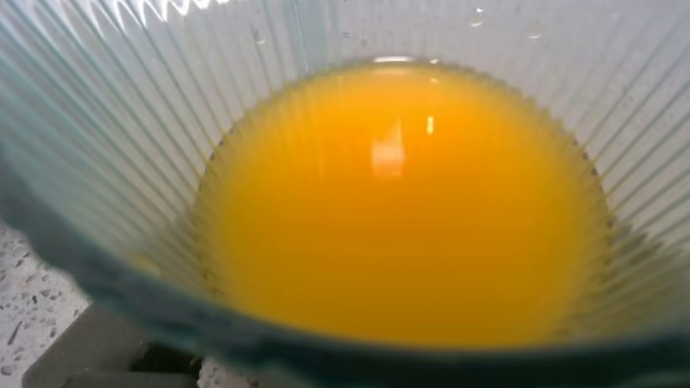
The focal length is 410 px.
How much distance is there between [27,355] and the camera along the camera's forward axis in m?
0.126

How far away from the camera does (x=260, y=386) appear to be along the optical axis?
117mm

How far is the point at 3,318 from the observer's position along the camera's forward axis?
5.24 inches

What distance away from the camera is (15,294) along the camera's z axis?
13.8cm

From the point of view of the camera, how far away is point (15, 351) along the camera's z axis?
127mm

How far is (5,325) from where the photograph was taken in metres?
0.132
